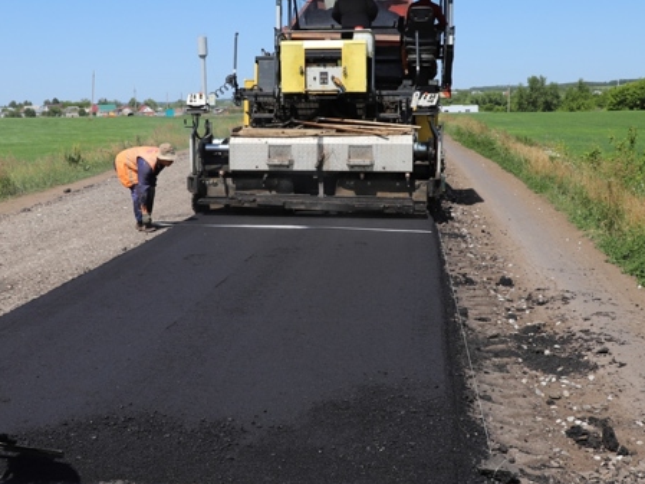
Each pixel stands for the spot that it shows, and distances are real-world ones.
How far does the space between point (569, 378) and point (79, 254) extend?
6.06 m

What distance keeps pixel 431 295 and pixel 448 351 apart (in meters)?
1.60

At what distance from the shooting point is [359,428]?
489cm

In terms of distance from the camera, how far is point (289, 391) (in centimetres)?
548

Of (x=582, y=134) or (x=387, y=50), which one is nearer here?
(x=387, y=50)

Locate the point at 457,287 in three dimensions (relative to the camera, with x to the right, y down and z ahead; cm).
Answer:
(127, 43, 913)

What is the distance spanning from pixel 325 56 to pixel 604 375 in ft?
23.7

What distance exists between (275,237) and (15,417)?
6.07 metres

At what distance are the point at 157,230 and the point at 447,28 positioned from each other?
480cm

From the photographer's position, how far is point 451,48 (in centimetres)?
1298

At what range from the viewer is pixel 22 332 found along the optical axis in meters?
6.70

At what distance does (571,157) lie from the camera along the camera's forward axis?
2183cm

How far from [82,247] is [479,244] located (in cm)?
478

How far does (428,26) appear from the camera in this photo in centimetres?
1311

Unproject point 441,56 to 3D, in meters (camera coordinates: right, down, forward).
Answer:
(1.66, -2.60, 13.42)

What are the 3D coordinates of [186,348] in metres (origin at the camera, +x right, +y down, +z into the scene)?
(-0.90, 0.70, 6.32)

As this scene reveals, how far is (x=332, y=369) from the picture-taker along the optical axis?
591 centimetres

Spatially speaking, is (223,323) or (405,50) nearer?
(223,323)

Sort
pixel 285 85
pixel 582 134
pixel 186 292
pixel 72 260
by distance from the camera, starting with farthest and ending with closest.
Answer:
pixel 582 134 > pixel 285 85 > pixel 72 260 > pixel 186 292

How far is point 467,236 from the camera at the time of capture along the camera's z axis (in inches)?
489

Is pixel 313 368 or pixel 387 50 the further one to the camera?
pixel 387 50

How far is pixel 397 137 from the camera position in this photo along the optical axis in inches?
465

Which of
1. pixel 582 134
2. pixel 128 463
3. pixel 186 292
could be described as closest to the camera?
pixel 128 463
